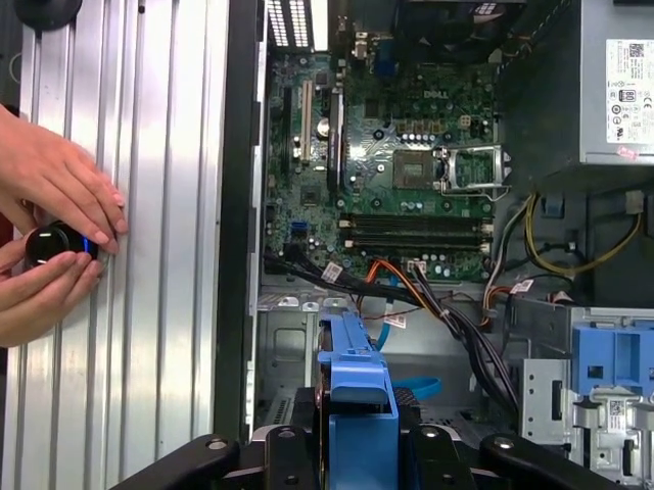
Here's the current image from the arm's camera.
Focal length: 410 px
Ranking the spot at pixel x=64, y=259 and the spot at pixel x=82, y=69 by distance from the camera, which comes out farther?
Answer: spot at pixel x=82, y=69
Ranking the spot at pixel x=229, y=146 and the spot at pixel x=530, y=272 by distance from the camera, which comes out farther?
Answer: spot at pixel x=530, y=272
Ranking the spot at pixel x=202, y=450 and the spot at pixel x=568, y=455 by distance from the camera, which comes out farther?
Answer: spot at pixel x=568, y=455
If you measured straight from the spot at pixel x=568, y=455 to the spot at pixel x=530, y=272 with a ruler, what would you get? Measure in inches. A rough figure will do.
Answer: 8
